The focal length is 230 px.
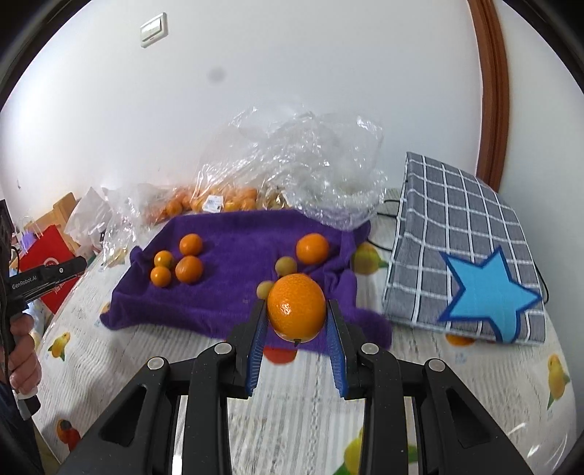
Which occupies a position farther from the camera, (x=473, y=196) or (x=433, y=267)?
(x=473, y=196)

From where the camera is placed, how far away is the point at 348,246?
277mm

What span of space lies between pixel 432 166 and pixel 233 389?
0.431 metres

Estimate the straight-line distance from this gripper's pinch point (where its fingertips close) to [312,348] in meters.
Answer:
0.100

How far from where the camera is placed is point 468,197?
11.41 inches

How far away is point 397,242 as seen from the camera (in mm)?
285

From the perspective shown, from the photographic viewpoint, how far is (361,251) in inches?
12.58

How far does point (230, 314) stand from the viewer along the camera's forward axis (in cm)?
21.0

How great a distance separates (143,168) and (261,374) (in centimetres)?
66.4

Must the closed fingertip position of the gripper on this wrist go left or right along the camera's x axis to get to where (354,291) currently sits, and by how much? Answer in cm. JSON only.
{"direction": "right", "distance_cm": 5.9}

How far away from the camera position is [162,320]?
0.787 feet

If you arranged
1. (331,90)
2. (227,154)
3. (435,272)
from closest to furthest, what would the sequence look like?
(435,272), (331,90), (227,154)

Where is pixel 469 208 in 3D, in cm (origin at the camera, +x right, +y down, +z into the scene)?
(28.1, -6.6, 28.0)

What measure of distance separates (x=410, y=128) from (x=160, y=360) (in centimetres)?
55.4

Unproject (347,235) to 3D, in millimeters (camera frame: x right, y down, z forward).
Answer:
(68, -19, 294)

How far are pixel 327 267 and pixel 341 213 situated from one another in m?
0.090

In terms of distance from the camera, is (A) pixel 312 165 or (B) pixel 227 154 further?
(B) pixel 227 154

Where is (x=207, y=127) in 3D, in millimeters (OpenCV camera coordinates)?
(-216, -295, 458)

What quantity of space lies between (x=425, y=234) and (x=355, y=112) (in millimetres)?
307

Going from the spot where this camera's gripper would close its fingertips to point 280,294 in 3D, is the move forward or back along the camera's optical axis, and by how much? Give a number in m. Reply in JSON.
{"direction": "back", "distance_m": 0.020}

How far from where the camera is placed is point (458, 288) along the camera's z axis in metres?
0.213

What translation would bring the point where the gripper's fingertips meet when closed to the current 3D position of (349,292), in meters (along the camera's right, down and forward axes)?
(0.053, 0.007, 0.091)

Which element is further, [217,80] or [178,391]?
[217,80]

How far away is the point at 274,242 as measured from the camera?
34.7 centimetres

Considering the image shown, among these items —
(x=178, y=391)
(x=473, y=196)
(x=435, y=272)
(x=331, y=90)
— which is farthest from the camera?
(x=331, y=90)

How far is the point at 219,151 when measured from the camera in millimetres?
443
